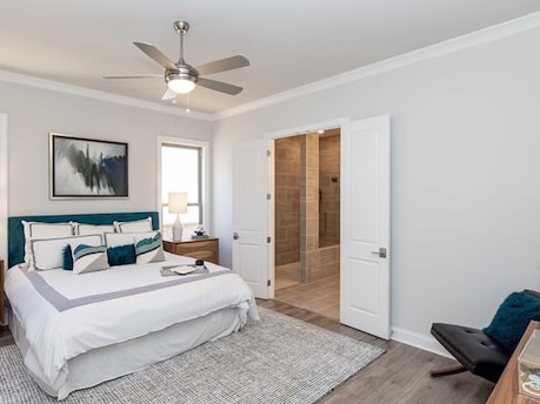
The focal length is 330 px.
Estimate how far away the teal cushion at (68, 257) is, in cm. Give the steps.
Edges: (68, 244), (68, 270)
Physical size ≈ 27.2 cm
Apparent size = 270 − 244 = 26 px
Distance = focal length × physical size / apparent size = 330 × 27.2 / 26 = 345.2 cm
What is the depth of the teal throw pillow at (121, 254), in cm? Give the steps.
Edges: (107, 257), (136, 253)
Physical size ≈ 32.2 cm
Apparent size = √((136 − 107)² + (257 − 253)²) = 29 px
Distance = focal length × physical size / apparent size = 330 × 32.2 / 29 = 366.4 cm
